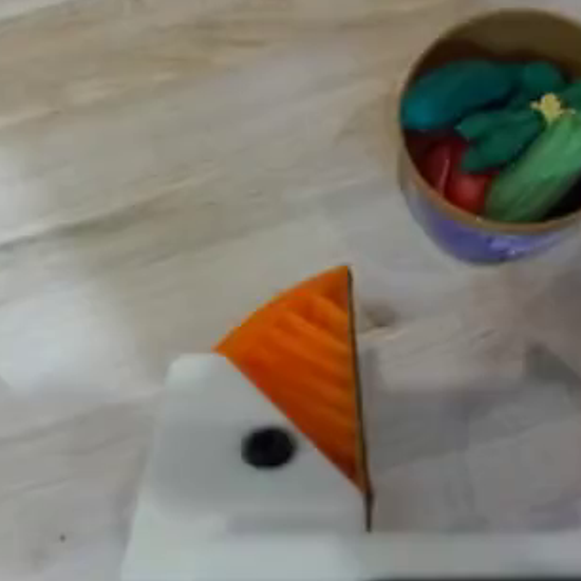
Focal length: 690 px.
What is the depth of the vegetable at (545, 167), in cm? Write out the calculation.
Real span ≈ 3.3 cm
Endpoints: (528, 150), (566, 189)
Span in the image = sqrt((566 - 528)^2 + (189 - 150)^2) = 54 px
Distance from the camera = focal length * real span / span in the image = 690 * 3.3 / 54 = 42.2 cm
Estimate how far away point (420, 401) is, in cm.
46.0
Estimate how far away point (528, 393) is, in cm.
45.8
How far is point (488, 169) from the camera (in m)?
0.436
